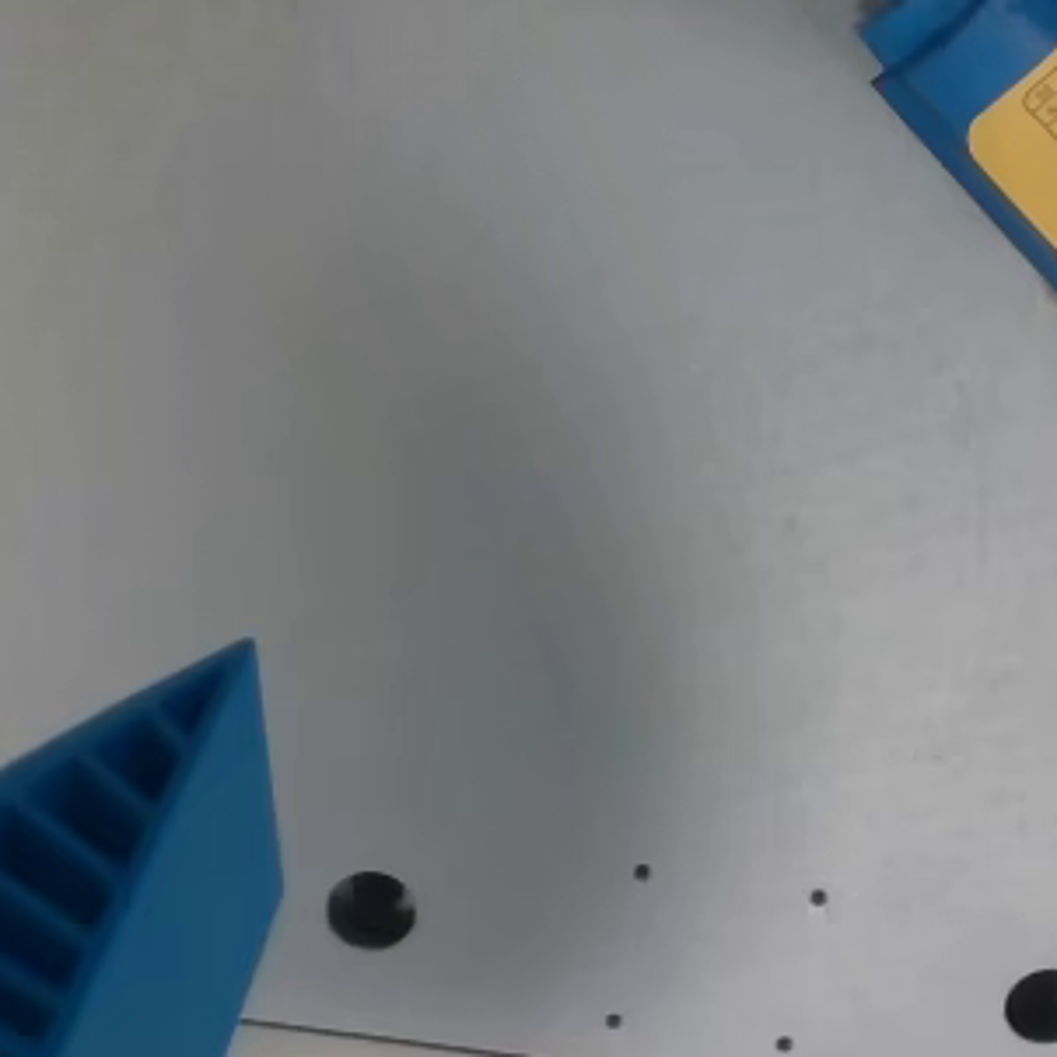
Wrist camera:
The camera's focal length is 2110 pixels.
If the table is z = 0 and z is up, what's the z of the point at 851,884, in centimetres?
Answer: 0.0 centimetres
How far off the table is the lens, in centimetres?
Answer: 36.7 centimetres
